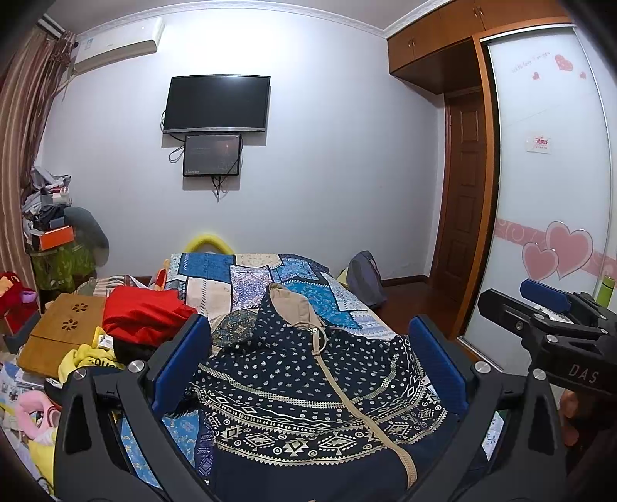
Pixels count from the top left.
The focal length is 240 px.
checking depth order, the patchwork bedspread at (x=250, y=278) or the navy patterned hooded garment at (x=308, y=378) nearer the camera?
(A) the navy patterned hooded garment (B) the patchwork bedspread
A
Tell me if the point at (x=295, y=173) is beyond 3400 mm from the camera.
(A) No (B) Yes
A
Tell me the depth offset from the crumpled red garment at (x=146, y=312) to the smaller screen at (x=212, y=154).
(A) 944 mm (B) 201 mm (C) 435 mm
A
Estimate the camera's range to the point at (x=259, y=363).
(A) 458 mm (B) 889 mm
A
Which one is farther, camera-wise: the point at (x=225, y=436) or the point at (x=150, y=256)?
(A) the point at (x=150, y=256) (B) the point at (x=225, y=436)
A
